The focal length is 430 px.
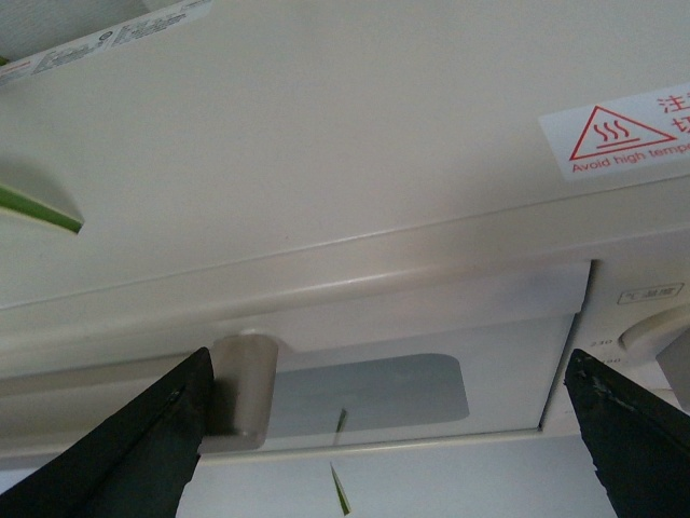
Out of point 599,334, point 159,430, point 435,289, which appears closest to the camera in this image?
point 159,430

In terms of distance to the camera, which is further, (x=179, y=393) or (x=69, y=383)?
(x=69, y=383)

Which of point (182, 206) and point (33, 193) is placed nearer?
point (182, 206)

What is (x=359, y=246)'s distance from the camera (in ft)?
0.328

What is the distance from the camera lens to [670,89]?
0.100m

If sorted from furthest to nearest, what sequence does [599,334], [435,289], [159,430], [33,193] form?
[33,193] → [599,334] → [435,289] → [159,430]

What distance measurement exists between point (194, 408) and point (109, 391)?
0.043 meters

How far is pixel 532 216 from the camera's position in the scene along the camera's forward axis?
0.302ft

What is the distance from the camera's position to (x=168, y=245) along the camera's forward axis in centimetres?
11.7

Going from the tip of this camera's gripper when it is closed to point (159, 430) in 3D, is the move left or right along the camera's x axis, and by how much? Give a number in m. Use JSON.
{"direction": "left", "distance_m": 0.041}

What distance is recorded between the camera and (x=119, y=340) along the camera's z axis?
0.364 feet

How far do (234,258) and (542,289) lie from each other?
2.92 inches

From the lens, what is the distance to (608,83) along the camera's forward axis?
0.106 metres

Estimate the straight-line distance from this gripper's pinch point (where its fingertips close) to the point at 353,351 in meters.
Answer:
0.026

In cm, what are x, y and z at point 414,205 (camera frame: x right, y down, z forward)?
(1.6, -1.4, 10.2)

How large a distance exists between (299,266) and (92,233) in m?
0.072

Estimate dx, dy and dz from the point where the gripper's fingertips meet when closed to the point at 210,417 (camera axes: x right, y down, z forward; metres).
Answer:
(-0.040, 0.014, 0.000)

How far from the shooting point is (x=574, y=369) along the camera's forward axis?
0.098 meters

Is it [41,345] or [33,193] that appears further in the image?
[33,193]

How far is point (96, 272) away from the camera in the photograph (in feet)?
0.393

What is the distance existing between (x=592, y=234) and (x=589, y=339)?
1.91 inches

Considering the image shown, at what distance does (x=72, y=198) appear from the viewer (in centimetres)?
14.3

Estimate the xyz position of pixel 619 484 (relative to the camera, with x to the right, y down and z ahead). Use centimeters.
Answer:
(5.4, 4.3, 8.4)

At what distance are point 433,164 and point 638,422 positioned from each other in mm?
69

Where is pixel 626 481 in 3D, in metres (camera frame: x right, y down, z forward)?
(0.054, 0.042, 0.082)

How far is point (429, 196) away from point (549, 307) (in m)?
0.040

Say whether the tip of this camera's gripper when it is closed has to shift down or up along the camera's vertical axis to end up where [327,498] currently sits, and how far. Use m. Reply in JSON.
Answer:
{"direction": "down", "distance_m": 0.120}
